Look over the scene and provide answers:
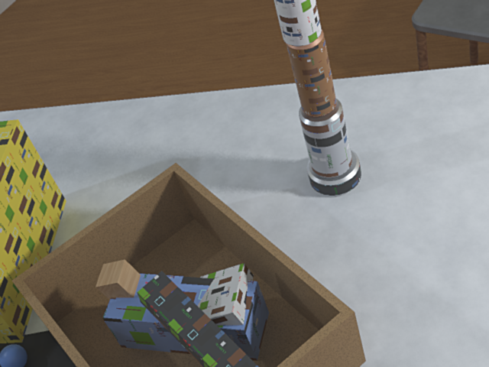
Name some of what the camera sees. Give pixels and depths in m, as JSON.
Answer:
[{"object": "box", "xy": [227, 295], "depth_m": 1.067}, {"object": "ball", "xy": [13, 356], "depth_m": 1.158}]

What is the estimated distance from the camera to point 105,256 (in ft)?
4.009

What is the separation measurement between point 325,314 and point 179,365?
0.231m

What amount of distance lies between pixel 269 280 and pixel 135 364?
0.745ft

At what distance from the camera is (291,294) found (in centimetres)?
111.4

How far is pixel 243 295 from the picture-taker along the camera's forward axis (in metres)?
1.072

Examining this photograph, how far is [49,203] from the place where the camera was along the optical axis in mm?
1342

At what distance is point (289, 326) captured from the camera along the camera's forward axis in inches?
44.31

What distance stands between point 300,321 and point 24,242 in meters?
0.454

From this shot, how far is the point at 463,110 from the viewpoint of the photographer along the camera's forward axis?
133.8 cm

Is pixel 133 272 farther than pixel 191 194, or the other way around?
pixel 191 194

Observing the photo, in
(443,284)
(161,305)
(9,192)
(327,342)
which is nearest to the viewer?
(327,342)

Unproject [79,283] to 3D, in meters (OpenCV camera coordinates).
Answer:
(-0.253, 0.152, 1.214)

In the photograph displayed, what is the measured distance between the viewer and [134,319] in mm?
1095

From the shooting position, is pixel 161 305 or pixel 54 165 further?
pixel 54 165

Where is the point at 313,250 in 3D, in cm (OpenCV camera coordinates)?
(10.5, 10.2, 121.1)

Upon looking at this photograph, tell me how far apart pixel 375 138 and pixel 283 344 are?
41.5 centimetres

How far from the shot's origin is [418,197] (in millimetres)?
1234
